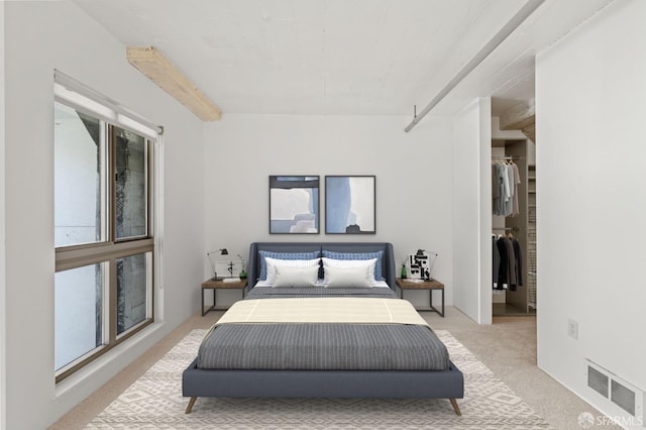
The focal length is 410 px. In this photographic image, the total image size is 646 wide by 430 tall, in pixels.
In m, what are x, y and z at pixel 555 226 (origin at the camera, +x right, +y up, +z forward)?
(1.89, -0.09, 3.29)

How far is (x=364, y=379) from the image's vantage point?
267 cm

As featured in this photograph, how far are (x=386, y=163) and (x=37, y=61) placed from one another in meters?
4.24

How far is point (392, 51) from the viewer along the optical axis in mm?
3574

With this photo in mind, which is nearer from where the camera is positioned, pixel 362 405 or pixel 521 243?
pixel 362 405

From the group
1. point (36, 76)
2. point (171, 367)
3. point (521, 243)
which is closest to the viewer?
point (36, 76)

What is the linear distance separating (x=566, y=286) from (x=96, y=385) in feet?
12.1

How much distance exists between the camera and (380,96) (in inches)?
192

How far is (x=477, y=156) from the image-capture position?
4.95 metres

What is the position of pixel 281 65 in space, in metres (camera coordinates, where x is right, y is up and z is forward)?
(-0.40, 1.43, 3.87)

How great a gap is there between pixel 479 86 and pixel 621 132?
2093 millimetres

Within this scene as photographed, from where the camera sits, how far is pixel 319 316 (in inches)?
133

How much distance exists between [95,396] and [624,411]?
360 cm

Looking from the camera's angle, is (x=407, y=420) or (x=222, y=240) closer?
(x=407, y=420)

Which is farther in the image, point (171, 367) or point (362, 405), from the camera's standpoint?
point (171, 367)

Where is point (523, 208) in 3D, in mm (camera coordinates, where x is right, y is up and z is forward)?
(2718, 89, 5496)

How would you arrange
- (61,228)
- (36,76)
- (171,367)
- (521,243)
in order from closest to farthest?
1. (36,76)
2. (61,228)
3. (171,367)
4. (521,243)

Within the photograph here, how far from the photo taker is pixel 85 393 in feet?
9.70

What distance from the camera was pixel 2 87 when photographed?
220 cm

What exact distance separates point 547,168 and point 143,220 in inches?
152

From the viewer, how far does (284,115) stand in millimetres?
5754

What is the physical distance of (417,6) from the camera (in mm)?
2785

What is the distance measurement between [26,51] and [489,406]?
3.71 metres
